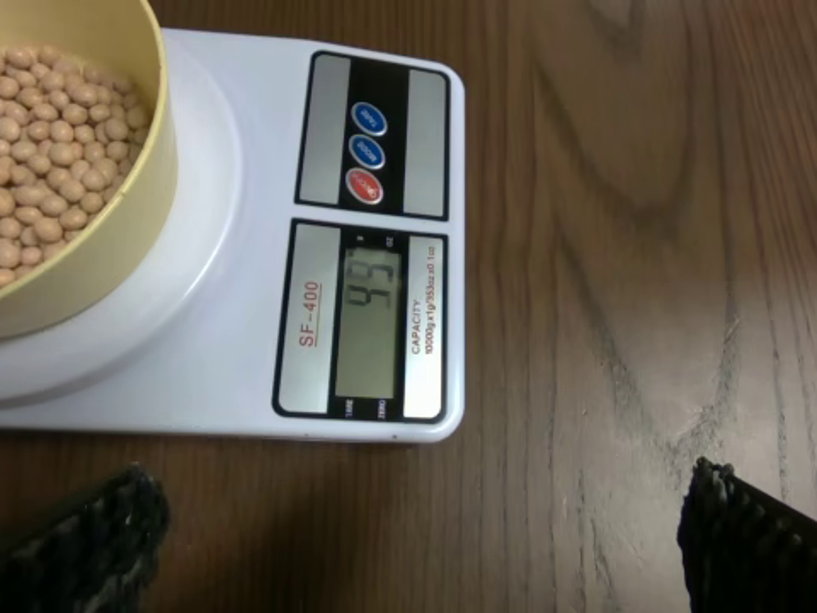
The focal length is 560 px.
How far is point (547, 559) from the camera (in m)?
0.185
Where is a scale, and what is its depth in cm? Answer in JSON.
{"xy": [276, 331], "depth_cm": 17.9}
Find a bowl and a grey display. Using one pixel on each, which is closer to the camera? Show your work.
Bowl: at (106, 31), depth ~ 16.8 cm
Grey display: at (370, 280), depth ~ 19.2 cm
Compare the depths: 16.8 < 19.2
Answer: bowl
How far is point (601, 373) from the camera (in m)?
0.208
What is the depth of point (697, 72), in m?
0.261
